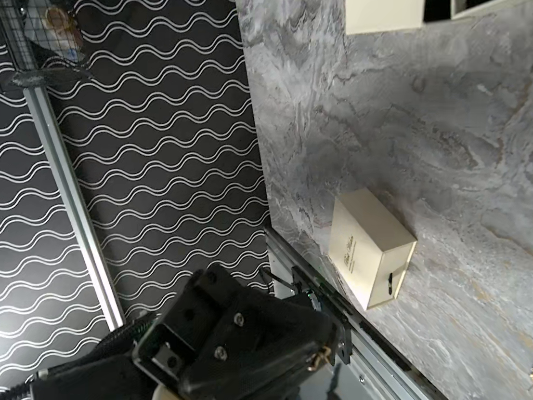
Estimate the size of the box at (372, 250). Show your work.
True span ≈ 10.0 cm
Opposite edges: (336, 199), (400, 288)
Span in the image = √((400 - 336)² + (288 - 199)²) = 110 px
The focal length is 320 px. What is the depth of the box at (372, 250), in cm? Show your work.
Distance from the camera = focal length · true span / span in the image = 320 · 10.0 / 110 = 29.1 cm
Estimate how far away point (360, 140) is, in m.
0.32
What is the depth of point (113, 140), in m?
0.65
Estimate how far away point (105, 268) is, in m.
0.69
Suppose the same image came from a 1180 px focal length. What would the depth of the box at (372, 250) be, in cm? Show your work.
Distance from the camera = focal length · true span / span in the image = 1180 · 10.0 / 110 = 107.3 cm
